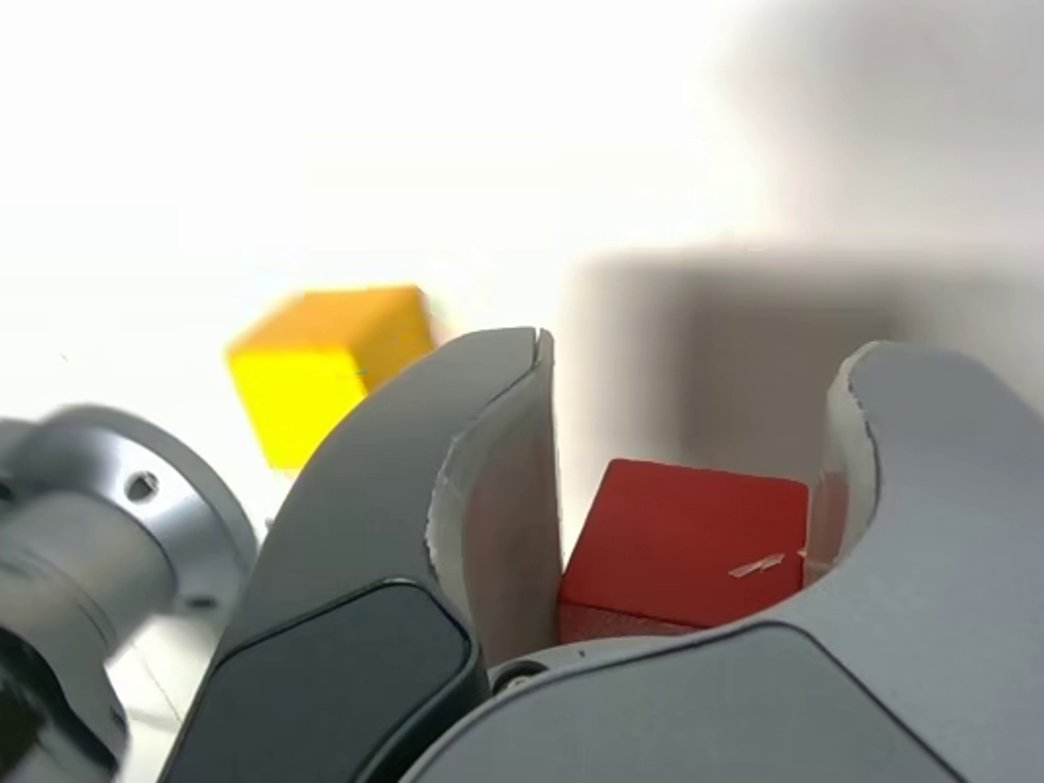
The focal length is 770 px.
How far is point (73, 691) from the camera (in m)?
0.254
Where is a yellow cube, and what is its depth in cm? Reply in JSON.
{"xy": [316, 356], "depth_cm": 19.1}
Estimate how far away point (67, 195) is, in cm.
23.9
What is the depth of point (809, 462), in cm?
21.4
